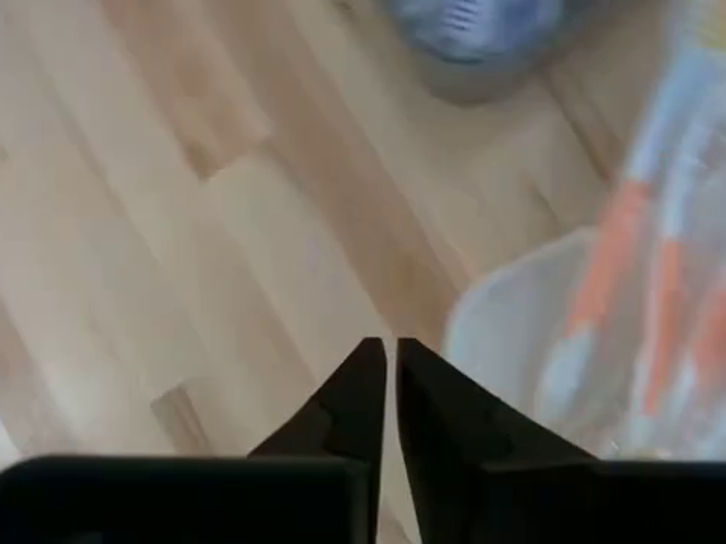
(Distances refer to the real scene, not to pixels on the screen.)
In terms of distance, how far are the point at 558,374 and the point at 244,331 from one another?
148mm

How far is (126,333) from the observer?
0.25m

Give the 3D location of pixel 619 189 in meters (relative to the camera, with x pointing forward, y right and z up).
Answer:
(0.210, 0.108, 0.035)

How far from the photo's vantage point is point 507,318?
22.0 cm

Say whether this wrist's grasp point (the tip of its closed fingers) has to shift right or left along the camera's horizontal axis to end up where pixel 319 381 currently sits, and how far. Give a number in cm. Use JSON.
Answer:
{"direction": "left", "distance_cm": 2.7}

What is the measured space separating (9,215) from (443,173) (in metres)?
0.23

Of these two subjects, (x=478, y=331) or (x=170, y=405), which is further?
(x=170, y=405)

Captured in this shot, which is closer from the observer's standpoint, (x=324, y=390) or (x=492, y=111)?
(x=324, y=390)

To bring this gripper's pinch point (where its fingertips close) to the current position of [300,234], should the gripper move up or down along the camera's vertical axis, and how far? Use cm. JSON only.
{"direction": "up", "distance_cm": 3.7}

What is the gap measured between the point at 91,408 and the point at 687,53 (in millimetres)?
329

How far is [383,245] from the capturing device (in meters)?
0.23

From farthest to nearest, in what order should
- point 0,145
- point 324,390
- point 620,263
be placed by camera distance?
point 0,145
point 620,263
point 324,390

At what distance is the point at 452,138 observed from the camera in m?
0.22

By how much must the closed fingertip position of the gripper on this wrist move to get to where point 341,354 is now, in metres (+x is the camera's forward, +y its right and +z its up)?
(0.125, -0.017, -0.020)

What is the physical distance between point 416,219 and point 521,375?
8.4cm

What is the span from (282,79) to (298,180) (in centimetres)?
4.9

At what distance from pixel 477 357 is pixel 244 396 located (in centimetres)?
11.6

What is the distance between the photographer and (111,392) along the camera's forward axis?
257 mm

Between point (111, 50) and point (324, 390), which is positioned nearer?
point (324, 390)

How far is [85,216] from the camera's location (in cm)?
25.3

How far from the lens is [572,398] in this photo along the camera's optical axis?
21.7cm

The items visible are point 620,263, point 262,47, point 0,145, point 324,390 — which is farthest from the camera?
point 0,145

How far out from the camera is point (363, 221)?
0.752 ft

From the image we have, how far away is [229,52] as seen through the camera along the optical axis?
0.23 m

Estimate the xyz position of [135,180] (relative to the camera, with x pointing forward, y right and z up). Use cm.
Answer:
(24.7, -11.7, 4.7)

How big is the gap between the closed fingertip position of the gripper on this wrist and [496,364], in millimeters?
127

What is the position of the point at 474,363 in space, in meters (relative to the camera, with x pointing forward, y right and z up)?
(0.224, 0.050, -0.042)
